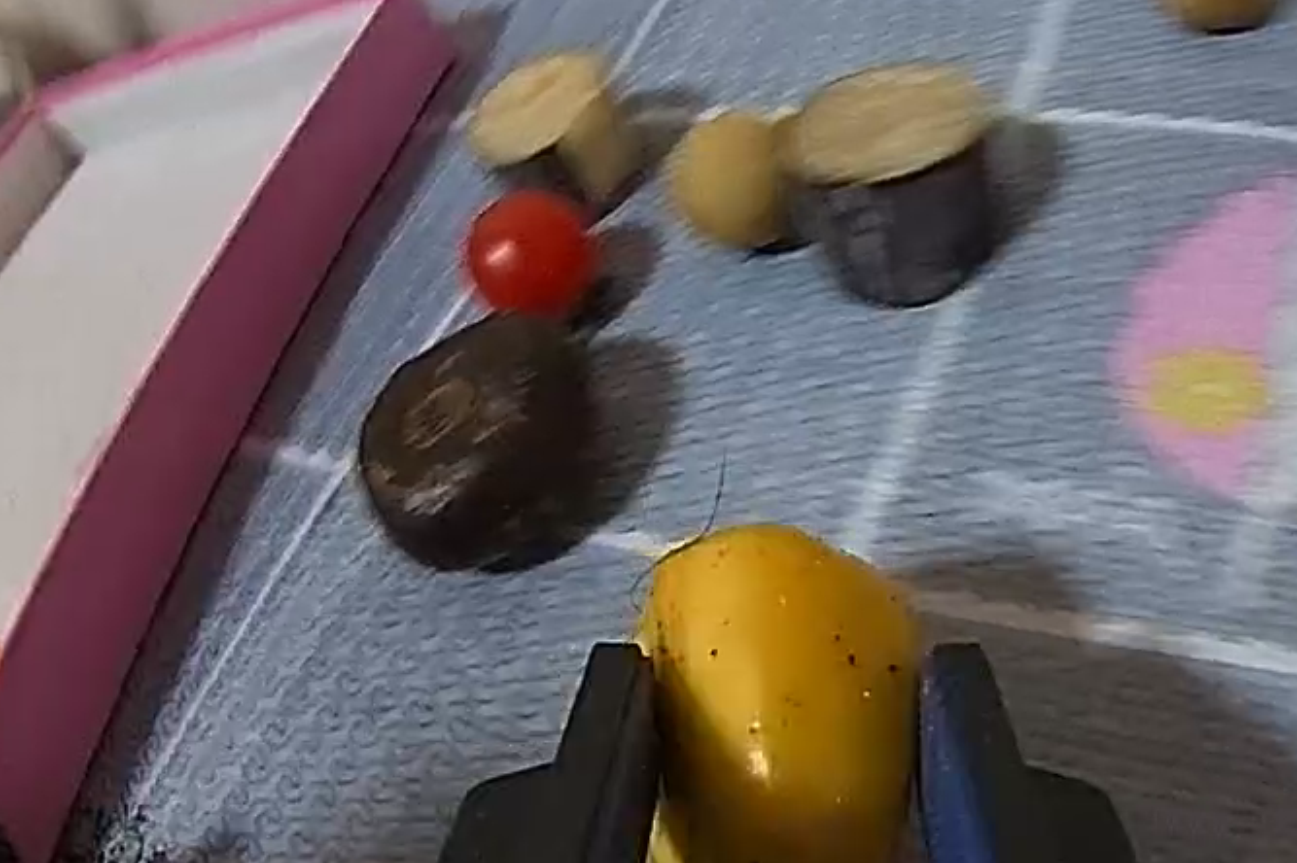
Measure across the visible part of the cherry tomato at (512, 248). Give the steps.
Physical size ~ 2.7 cm
Opposite edges: (462, 240), (601, 263)
Size in the image = sqrt((601 - 462)**2 + (263 - 240)**2) = 141 px
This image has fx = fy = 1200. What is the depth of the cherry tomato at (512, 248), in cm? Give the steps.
Depth = focal length * physical size / size in the image = 1200 * 2.7 / 141 = 23.0 cm
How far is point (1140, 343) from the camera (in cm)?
18.5
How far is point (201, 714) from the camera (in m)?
0.192
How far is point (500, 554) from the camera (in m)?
0.188
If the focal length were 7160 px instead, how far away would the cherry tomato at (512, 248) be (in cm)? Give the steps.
Depth = focal length * physical size / size in the image = 7160 * 2.7 / 141 = 137.1 cm
